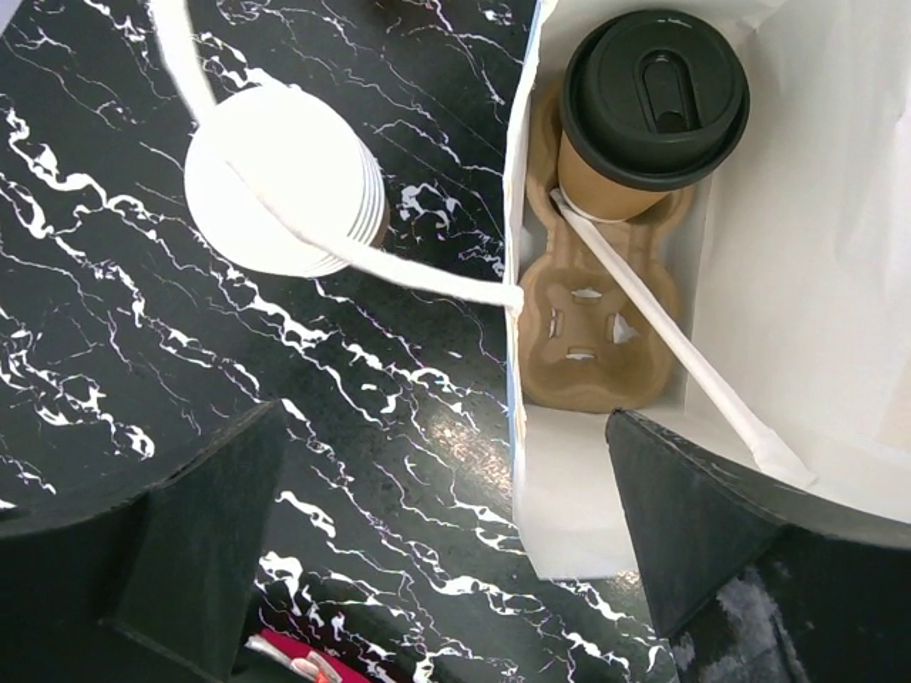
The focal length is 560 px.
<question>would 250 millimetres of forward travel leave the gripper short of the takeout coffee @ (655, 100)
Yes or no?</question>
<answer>no</answer>
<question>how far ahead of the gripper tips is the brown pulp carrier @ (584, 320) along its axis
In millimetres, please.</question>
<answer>Still 191 millimetres.</answer>
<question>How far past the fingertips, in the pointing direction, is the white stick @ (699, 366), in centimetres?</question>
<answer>That'd be 8.1 centimetres.</answer>
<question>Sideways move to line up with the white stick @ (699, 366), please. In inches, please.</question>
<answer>For the white stick @ (699, 366): 4.6 inches to the right.</answer>
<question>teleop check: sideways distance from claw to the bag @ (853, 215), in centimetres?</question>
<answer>About 15.6 centimetres to the right, I think.</answer>
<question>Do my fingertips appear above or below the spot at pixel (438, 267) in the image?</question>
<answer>In the image, the fingertips are below the spot at pixel (438, 267).</answer>
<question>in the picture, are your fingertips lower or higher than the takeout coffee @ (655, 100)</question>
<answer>The fingertips are lower in the picture.</answer>
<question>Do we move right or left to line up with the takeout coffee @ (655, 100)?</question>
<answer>I'm going with right.</answer>
